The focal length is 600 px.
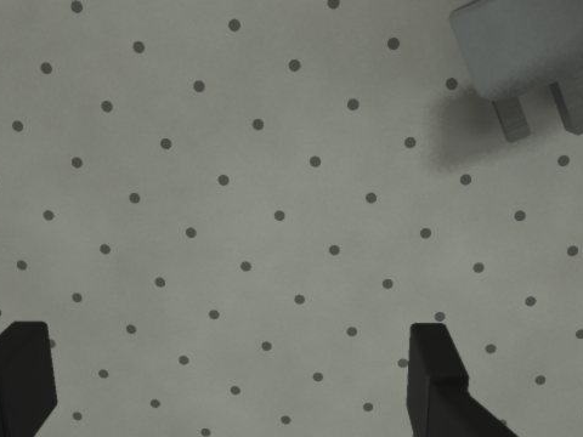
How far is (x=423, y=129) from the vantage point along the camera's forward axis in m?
0.18

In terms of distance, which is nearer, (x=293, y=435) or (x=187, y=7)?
(x=187, y=7)

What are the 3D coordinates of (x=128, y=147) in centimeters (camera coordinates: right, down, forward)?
(-5.1, -2.2, 19.0)

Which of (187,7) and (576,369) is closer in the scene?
(187,7)

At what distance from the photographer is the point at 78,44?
0.18 metres

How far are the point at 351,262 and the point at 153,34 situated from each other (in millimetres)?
92

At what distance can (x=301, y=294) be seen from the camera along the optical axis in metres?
0.20

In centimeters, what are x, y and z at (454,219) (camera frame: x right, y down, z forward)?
(5.1, 0.0, 18.8)

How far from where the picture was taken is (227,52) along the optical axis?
17.9cm

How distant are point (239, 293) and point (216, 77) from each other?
0.07m

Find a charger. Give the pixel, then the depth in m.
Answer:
(538,55), 0.139 m

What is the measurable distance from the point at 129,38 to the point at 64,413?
0.13 meters

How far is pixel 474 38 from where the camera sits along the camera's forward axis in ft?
0.48

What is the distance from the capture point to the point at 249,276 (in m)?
0.20

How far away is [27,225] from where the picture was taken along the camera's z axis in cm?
20.0

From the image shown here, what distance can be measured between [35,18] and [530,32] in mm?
139

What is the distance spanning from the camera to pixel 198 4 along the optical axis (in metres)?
0.18
